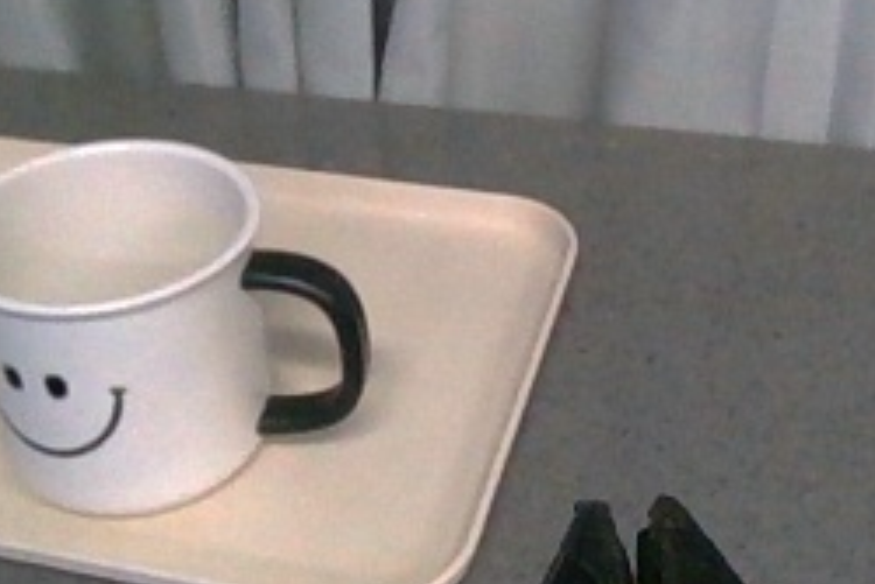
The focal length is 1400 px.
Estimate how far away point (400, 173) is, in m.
0.624
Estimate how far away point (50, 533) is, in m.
0.429
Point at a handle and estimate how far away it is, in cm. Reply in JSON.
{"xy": [281, 274], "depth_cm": 41.2}
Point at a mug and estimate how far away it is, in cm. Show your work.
Pixel: (103, 264)
Edge pixels: (101, 145), (222, 481)
Span in pixels = √((222 − 101)² + (481 − 145)²) = 357 px
Physical span ≈ 11.5 cm
Depth = focal length × physical span ÷ span in pixels = 1400 × 11.5 ÷ 357 = 45.1 cm
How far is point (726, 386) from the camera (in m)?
0.491
